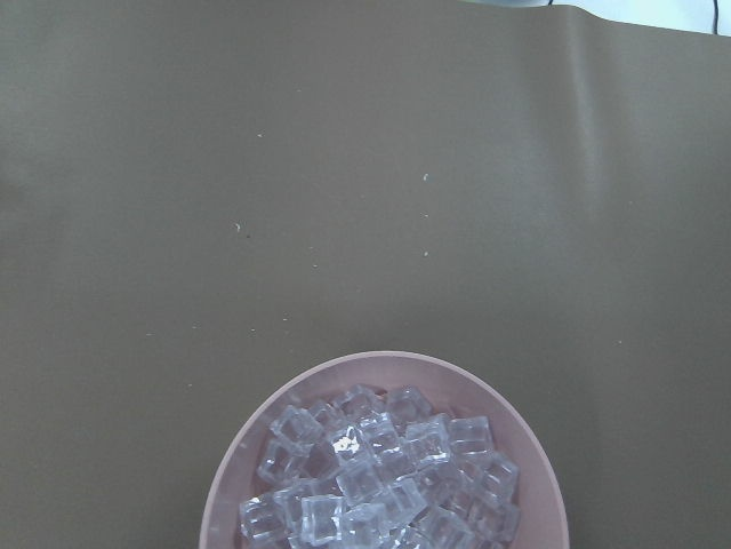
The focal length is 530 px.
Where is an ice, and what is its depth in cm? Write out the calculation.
Position in the image: (321, 509)
Edge pixels: (303, 519), (340, 520)
Apparent span = √((340 - 303)² + (520 - 519)²) = 37 px
Real span ≈ 2.1 cm
Depth = focal length · real span / apparent span = 530 · 2.1 / 37 = 30.1 cm
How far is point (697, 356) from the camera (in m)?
0.444
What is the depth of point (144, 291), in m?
0.398
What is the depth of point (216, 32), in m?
0.478
